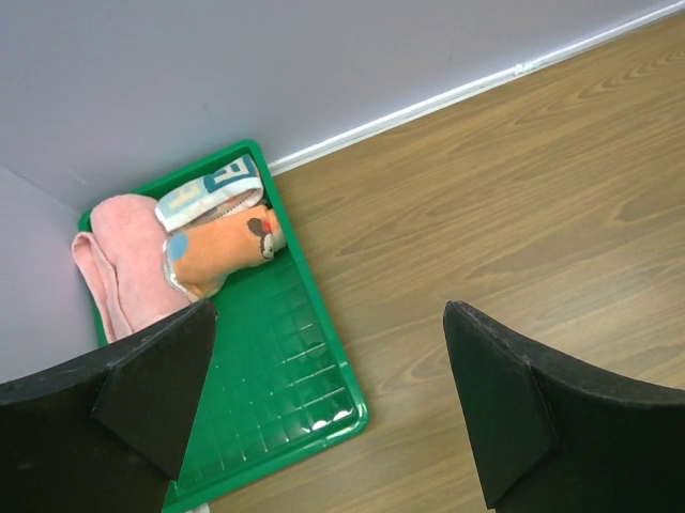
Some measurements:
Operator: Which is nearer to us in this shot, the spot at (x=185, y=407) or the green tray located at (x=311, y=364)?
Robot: spot at (x=185, y=407)
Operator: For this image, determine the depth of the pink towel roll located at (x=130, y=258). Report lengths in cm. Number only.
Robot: 46.9
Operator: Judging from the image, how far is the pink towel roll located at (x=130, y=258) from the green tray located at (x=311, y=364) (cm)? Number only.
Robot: 23.8
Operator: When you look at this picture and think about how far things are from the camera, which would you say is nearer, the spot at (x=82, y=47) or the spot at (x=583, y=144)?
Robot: spot at (x=82, y=47)
